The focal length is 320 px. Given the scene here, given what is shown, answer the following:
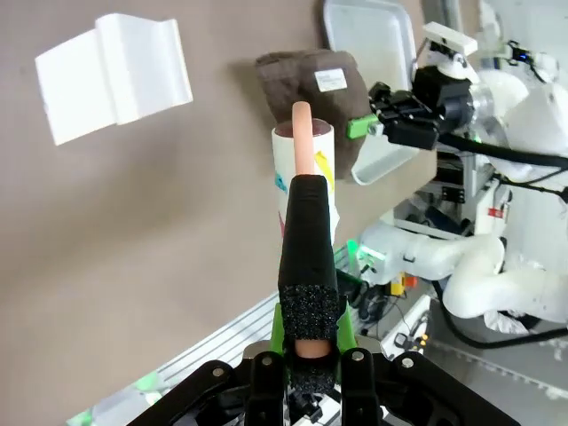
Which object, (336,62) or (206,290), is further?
(206,290)

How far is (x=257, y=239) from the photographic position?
1.618 feet

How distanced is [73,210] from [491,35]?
2108mm

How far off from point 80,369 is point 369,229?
2.578 feet

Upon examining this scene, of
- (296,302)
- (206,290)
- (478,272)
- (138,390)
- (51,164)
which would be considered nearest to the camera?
(296,302)

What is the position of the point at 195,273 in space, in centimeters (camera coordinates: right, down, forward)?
(-12.4, 7.8, 43.3)

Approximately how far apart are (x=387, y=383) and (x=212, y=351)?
2.091 feet

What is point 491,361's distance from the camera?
8.310 feet

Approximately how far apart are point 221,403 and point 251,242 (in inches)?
15.68

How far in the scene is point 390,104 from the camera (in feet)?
1.20

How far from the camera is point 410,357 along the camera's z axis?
0.10 meters

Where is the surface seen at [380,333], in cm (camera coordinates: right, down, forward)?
(33.3, 40.3, 104.4)

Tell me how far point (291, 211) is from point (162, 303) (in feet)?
1.11

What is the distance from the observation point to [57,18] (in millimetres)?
237

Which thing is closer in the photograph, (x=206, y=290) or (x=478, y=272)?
(x=206, y=290)

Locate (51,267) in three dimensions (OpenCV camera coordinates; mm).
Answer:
(-268, 57, 298)

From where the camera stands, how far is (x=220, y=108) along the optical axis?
402 mm

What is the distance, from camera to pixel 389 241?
86.0 cm

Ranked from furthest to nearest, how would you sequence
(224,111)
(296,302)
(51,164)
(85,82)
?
(224,111) → (51,164) → (85,82) → (296,302)

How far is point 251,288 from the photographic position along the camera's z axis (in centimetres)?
50.7

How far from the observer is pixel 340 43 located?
0.51 metres

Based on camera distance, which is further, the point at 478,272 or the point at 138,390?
the point at 478,272

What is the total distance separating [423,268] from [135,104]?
775 millimetres
